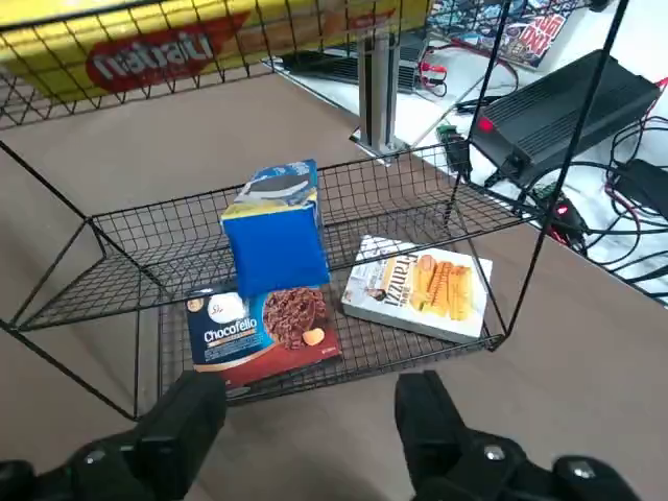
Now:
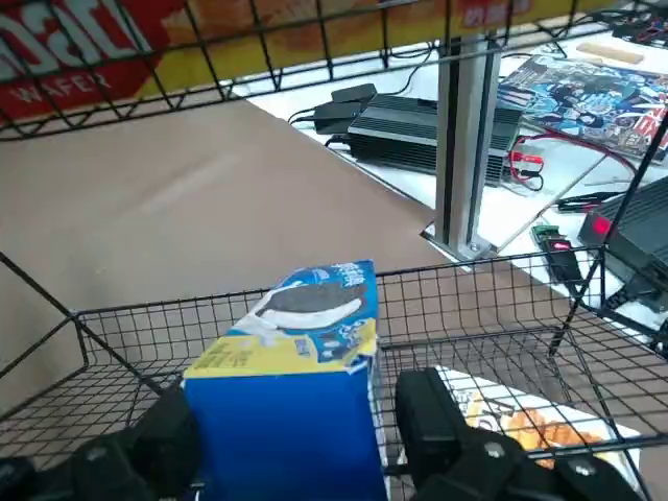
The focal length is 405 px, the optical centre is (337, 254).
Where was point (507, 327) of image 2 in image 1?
[413, 202]
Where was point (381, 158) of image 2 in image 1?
[311, 70]
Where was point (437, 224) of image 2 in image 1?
[362, 130]
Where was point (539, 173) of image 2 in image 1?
[443, 81]
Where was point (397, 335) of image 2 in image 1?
[336, 215]
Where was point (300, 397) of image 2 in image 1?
[292, 220]
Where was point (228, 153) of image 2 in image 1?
hidden
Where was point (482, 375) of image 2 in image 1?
[398, 237]
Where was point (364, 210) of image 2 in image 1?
[301, 119]
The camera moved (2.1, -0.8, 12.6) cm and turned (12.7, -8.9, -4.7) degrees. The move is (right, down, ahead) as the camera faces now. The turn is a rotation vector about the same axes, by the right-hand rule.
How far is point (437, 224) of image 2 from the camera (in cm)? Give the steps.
In image 1: (362, 130)
Lens distortion: small
Without the rotation = (362, 130) rotated by (-12.7, 8.9, 4.7) degrees = (430, 227)
Parallax in x = 430 − 437 = -7 px, too small to triangulate
Estimated depth ≈ 49.0 cm
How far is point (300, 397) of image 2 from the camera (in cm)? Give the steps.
In image 1: (292, 220)
Lens distortion: small
Without the rotation = (292, 220) rotated by (-12.7, 8.9, 4.7) degrees = (354, 309)
Parallax in y = 309 − 397 = -88 px
Pixels from centre = 309 − 254 = 55 px
Depth = (focal length × move down − pixels from centre × move ahead) / parallax = (405 × (-0.8) − 55 × 12.6) / (-88) = (-324 − 693) / (-88) = -1017 / (-88) = 11.6 cm
